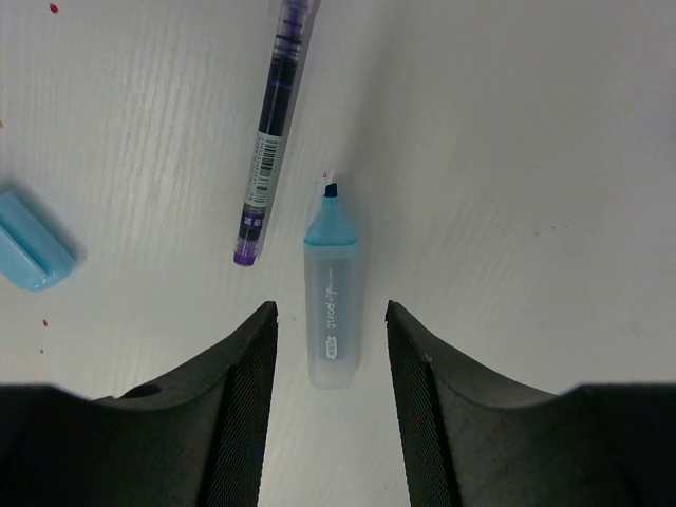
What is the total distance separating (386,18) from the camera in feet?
0.495

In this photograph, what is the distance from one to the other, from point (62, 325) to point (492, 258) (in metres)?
0.208

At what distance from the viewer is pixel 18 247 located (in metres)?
0.164

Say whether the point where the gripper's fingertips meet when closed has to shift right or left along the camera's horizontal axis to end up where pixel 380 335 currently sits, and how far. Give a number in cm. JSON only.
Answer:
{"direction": "right", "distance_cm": 2.4}

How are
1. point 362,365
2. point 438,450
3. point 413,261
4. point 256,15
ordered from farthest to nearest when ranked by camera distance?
point 362,365 → point 413,261 → point 256,15 → point 438,450

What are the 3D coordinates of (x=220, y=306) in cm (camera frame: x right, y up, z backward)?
(-5.5, -2.5, -19.7)

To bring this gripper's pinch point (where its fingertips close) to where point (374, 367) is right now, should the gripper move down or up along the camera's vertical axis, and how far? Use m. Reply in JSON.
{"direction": "down", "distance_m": 0.038}

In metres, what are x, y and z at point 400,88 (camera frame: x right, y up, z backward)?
(0.025, 0.065, -0.161)

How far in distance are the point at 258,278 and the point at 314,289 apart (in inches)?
1.07

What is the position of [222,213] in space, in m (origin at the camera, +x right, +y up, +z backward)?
(-0.049, 0.018, -0.178)

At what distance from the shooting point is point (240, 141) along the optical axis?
0.546 feet

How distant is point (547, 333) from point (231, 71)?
0.194 metres

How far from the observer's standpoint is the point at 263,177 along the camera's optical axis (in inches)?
6.48

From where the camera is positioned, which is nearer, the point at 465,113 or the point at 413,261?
the point at 465,113

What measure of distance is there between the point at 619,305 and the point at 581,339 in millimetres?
25

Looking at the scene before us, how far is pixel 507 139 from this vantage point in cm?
17.1

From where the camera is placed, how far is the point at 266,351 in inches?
4.80

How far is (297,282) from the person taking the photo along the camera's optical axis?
0.194m

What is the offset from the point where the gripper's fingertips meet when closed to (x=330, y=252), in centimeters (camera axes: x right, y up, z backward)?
(-0.1, 2.1, -2.7)

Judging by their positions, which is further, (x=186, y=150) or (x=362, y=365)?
(x=362, y=365)

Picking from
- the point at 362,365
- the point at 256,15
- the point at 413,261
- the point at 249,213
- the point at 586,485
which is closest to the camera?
the point at 586,485

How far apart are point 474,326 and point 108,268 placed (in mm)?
178

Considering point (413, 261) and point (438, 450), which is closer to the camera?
point (438, 450)

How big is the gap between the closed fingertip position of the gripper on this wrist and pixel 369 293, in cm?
5.2

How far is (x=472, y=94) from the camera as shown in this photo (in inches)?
6.42

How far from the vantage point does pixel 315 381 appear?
0.214 m

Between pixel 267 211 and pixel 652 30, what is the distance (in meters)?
0.166
